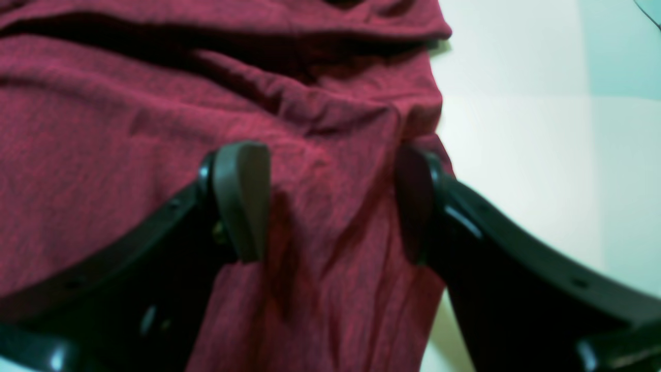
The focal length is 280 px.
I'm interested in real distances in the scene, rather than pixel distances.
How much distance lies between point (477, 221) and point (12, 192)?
17.1cm

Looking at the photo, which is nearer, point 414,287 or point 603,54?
point 414,287

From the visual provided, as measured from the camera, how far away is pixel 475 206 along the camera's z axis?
7.5 cm

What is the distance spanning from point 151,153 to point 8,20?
0.285 feet

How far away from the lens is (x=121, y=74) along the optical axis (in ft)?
0.430

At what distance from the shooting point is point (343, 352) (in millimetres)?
123

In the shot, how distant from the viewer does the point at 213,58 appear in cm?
13.8

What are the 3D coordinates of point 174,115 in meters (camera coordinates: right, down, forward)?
(-0.072, -0.032, 0.129)

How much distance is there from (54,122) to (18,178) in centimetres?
2.7

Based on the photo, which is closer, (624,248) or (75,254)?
(75,254)

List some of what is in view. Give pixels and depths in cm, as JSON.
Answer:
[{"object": "t-shirt", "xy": [129, 129], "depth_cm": 12.5}]

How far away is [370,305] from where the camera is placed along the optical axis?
131 mm

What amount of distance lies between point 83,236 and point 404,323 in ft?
0.470

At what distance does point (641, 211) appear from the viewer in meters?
0.198

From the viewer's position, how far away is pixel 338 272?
0.430 ft

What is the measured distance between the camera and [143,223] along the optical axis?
0.233 feet

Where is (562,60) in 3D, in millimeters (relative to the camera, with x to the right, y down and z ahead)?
(182, -99, 220)
